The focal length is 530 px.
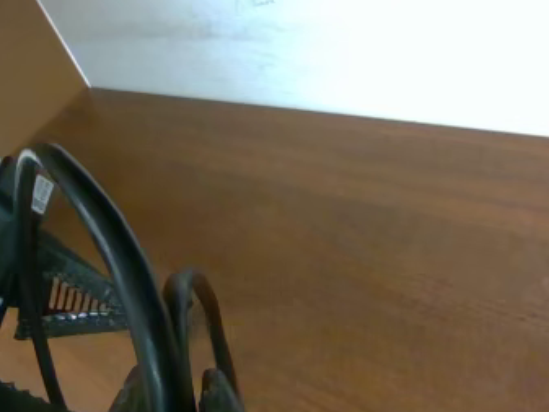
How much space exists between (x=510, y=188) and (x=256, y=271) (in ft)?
0.929

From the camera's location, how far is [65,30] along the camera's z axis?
98.7 centimetres

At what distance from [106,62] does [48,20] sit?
147 millimetres

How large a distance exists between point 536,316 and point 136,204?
0.509m

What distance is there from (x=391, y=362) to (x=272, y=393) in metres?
0.111

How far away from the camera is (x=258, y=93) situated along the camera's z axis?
0.838 metres

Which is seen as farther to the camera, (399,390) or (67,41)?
(67,41)

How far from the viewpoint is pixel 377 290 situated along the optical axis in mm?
553

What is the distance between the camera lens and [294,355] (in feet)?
1.716

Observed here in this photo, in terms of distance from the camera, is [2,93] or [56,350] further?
[2,93]

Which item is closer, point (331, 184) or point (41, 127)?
point (331, 184)

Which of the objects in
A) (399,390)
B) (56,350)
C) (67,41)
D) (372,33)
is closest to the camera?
(399,390)

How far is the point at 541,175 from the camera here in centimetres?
60.5

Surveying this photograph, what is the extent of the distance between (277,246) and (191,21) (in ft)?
1.294

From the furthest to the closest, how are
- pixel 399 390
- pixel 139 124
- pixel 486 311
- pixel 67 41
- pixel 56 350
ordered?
pixel 67 41 > pixel 139 124 > pixel 56 350 > pixel 486 311 > pixel 399 390

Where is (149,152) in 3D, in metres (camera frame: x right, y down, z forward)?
(-0.205, -0.088, 0.845)

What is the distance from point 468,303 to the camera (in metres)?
0.519

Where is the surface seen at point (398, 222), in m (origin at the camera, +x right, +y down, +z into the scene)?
(0.132, 0.018, 0.609)

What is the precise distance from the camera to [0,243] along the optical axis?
19.3cm

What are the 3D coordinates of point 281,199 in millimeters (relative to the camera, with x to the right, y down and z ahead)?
(6, -8, 683)

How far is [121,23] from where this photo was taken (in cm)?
88.9

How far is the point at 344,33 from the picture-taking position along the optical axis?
678 millimetres

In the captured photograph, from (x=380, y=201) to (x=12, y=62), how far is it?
0.736 meters
